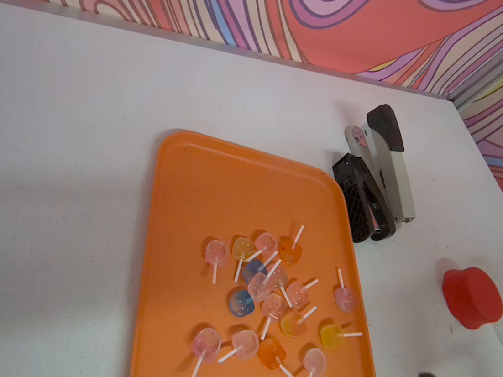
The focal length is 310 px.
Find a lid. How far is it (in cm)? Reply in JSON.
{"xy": [474, 301], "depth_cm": 37.7}
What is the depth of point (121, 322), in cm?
23.5
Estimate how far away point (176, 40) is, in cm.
39.9
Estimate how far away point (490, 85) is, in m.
0.649
